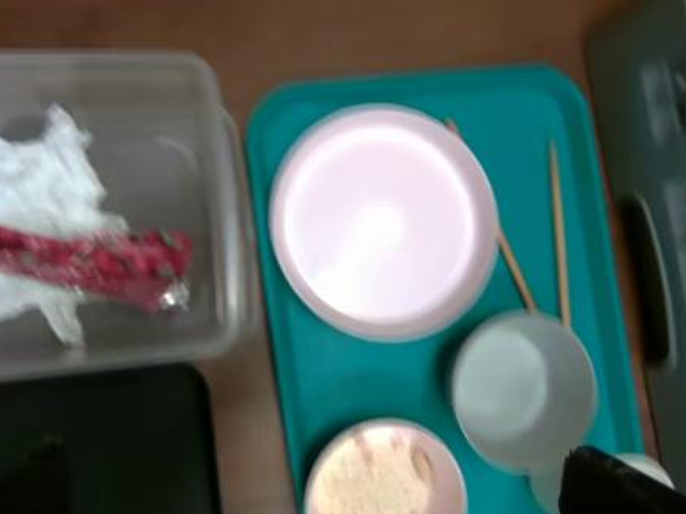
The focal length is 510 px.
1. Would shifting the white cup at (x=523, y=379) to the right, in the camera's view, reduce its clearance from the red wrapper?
no
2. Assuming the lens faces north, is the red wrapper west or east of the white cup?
west
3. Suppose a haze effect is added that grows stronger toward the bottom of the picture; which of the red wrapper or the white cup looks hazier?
the white cup
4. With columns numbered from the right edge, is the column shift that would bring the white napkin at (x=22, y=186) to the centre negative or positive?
negative
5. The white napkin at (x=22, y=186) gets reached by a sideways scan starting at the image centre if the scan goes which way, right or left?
left
